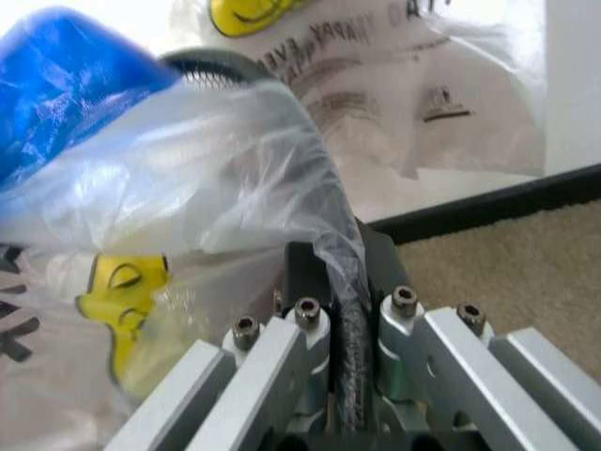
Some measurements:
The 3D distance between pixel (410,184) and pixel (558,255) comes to 212 mm.
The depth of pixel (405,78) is 267 mm.
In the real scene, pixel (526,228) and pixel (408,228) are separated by 169 mm, point to point.
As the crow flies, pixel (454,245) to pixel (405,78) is 296 mm.
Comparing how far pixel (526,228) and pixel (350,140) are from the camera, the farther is pixel (526,228).
